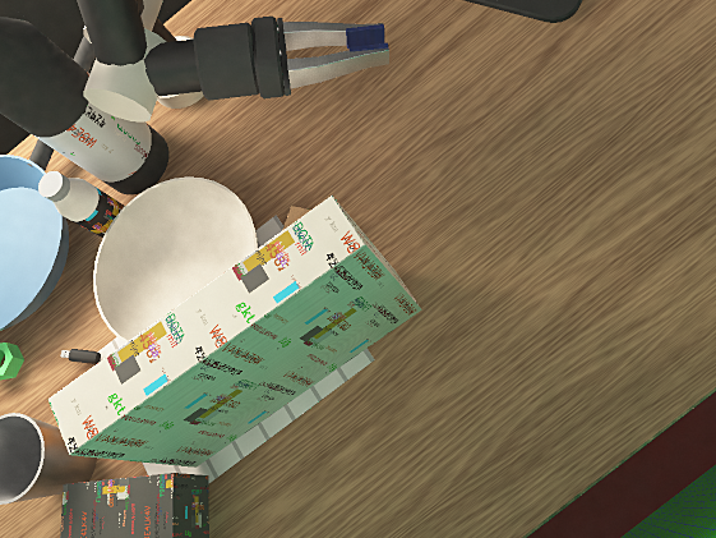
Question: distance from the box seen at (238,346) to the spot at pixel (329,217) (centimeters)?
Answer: 12.6 cm

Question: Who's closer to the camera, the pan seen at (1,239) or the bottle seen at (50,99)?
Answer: the bottle

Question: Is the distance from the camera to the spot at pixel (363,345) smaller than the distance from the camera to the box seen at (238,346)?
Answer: no

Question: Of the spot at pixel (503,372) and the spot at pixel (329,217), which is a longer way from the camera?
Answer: the spot at pixel (503,372)

